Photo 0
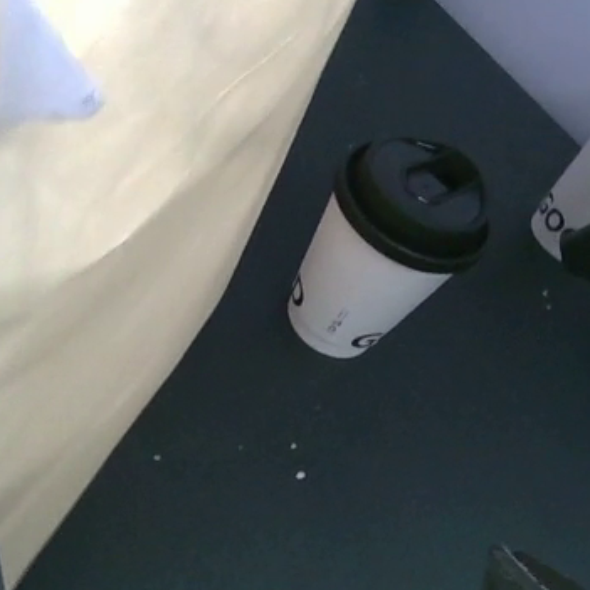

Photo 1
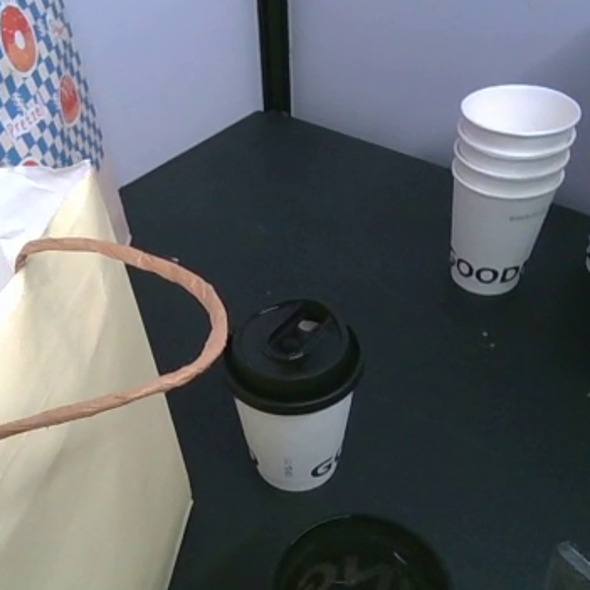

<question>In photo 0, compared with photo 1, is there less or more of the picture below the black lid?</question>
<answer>more</answer>
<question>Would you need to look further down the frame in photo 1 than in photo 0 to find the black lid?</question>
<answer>yes</answer>
